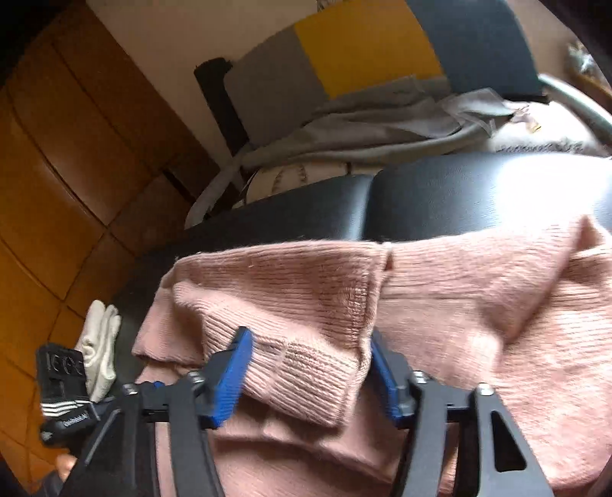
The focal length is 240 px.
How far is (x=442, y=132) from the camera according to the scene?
1.177 ft

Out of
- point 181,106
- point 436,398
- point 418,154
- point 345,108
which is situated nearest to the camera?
point 436,398

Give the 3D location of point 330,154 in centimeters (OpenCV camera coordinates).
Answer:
(5.7, -25.2, 49.4)

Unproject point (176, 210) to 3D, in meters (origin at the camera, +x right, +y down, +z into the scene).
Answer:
(-0.620, -0.261, 0.987)

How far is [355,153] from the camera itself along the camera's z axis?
1.499ft

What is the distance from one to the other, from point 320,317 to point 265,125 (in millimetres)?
789

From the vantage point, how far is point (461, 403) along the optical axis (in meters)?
0.061

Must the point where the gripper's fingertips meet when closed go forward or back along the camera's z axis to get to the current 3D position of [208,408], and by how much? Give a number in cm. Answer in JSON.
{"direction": "back", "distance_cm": 6.7}

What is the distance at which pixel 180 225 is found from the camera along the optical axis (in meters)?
1.013

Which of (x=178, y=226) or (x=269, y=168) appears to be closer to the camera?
(x=269, y=168)

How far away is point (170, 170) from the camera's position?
0.940 metres

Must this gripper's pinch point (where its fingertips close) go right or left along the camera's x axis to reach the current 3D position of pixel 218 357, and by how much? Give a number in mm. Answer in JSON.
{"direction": "left", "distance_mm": 38}

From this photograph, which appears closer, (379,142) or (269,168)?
(379,142)

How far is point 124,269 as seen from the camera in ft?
2.667

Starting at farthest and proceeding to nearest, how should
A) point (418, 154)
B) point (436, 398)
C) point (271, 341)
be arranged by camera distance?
1. point (418, 154)
2. point (271, 341)
3. point (436, 398)

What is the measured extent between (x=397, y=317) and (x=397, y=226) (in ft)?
0.333

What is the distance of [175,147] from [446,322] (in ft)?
4.168

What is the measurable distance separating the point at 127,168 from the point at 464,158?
118.5 centimetres

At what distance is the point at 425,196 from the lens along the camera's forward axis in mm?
204

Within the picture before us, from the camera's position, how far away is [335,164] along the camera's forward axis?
0.488m

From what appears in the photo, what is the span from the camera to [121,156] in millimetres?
740

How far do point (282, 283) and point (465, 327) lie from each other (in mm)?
113

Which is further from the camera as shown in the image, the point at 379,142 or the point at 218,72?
the point at 218,72

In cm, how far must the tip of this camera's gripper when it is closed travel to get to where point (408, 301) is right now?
6.2

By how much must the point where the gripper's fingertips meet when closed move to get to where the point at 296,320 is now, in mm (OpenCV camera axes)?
(-6, -4, 6)

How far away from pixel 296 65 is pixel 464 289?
2.457 ft

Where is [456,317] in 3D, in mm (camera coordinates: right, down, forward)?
(86, 30, 111)
